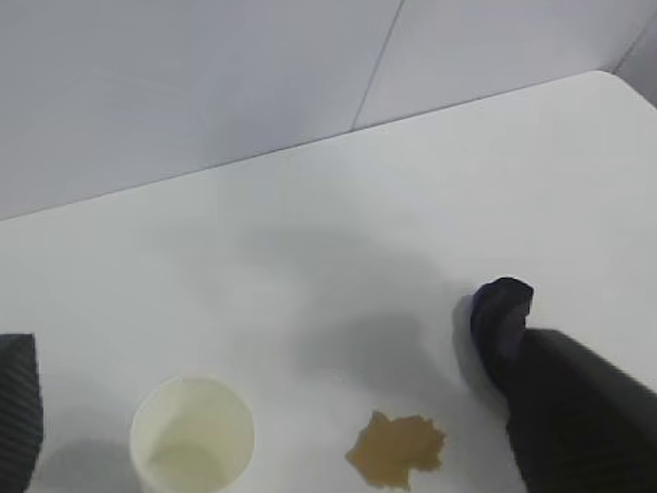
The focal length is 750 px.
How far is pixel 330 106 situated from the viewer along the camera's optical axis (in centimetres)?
64.1

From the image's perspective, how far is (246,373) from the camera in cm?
51.8

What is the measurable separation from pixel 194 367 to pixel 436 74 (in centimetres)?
35.8

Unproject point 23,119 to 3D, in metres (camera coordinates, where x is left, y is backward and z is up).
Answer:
(0.201, -0.481, 0.084)

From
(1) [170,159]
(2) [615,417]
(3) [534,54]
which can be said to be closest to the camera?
(2) [615,417]

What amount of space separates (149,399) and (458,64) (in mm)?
433

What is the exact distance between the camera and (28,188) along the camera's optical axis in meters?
0.535

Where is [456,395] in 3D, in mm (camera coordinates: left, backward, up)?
(-90, -543, -105)

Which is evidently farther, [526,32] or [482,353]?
[526,32]

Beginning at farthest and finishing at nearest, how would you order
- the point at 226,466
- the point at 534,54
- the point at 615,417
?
the point at 534,54, the point at 226,466, the point at 615,417

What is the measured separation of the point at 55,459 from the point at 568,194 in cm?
49.3

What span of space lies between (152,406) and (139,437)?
0.062ft

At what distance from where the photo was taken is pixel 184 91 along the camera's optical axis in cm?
53.7

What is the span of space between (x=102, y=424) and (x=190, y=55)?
254 millimetres

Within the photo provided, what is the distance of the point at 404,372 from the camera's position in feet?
1.788

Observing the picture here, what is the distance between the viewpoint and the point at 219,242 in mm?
577

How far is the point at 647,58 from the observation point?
2.968ft

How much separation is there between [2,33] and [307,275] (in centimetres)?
27.4

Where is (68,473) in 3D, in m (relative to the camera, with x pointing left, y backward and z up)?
(0.156, -0.451, -0.136)

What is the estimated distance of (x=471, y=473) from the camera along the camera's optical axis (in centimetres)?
51.2

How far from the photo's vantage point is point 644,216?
706 millimetres

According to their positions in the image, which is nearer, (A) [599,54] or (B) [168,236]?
(B) [168,236]
